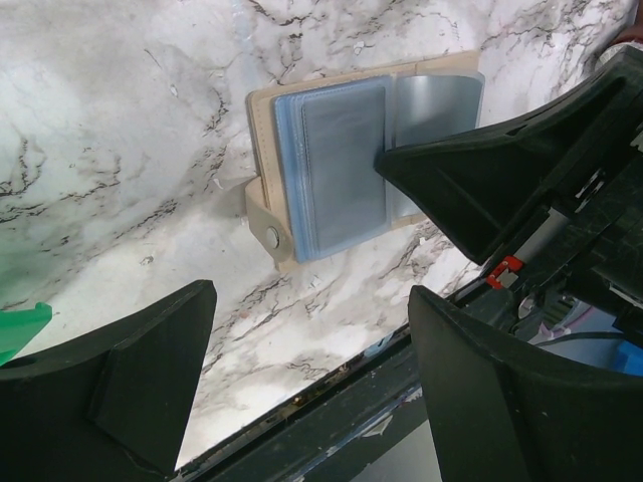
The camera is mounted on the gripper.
Depth reading at the spot at (x=391, y=20) (cm)? A rough figure will do.
Answer:
Approx. 21 centimeters.
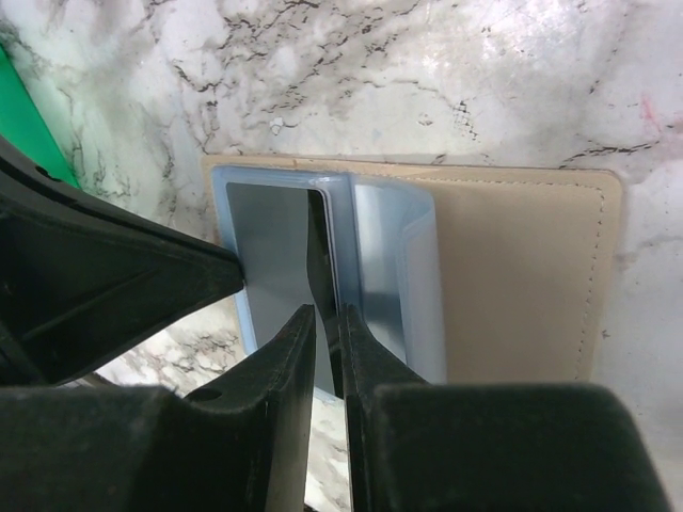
Depth reading at the spot at (x=479, y=129) (cm)? A rough figure will do.
Answer:
Approx. 11 centimeters.
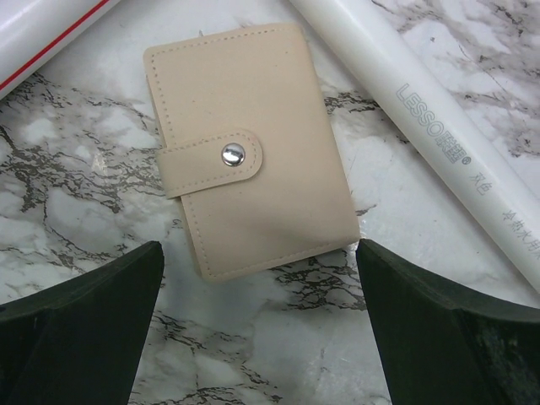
Depth reading at the spot at (x=325, y=388) (cm)? A rough figure will do.
Answer:
Approx. 16 centimeters.
